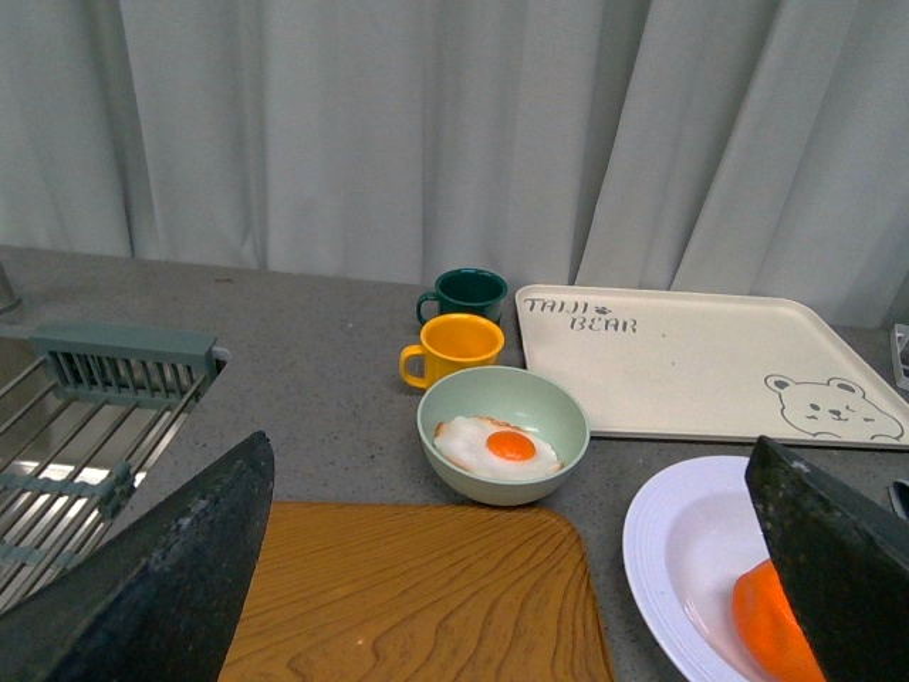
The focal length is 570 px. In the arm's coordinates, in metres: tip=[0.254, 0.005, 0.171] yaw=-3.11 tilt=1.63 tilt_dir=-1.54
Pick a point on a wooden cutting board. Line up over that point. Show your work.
Wooden cutting board: at (379, 593)
Where the gripper would land: below the picture
Gap right in the picture ≈ -0.050 m
Gap up in the picture ≈ 0.171 m
Picture right, in the arm's axes = (cos(yaw), sin(yaw)) = (cos(-3.11), sin(-3.11)) = (-1.000, -0.032)
Picture up, in the arm's axes = (-sin(yaw), cos(yaw)) = (0.032, -1.000)
Move = gap right · picture right + gap up · picture up = -0.050 · (-1.000, -0.032) + 0.171 · (0.032, -1.000) = (0.055, -0.169) m
Goal = tip + move = (0.254, 0.005) + (0.055, -0.169) = (0.309, -0.164) m
Length of the move = √(0.055² + (-0.169)²) = 0.178 m
Lined up already (within 0.02 m)? 0.178 ≥ 0.02, so no
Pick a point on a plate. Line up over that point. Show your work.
Plate: at (692, 539)
Where the gripper would land: below the picture
Gap right in the picture ≈ 0.172 m
Gap up in the picture ≈ 0.223 m
Picture right, in the arm's axes = (cos(yaw), sin(yaw)) = (cos(-3.11), sin(-3.11)) = (-1.000, -0.032)
Picture up, in the arm's axes = (-sin(yaw), cos(yaw)) = (0.032, -1.000)
Move = gap right · picture right + gap up · picture up = 0.172 · (-1.000, -0.032) + 0.223 · (0.032, -1.000) = (-0.165, -0.229) m
Goal = tip + move = (0.254, 0.005) + (-0.165, -0.229) = (0.089, -0.224) m
Length of the move = √((-0.165)² + (-0.229)²) = 0.282 m
Lined up already (within 0.02 m)? 0.282 ≥ 0.02, so no
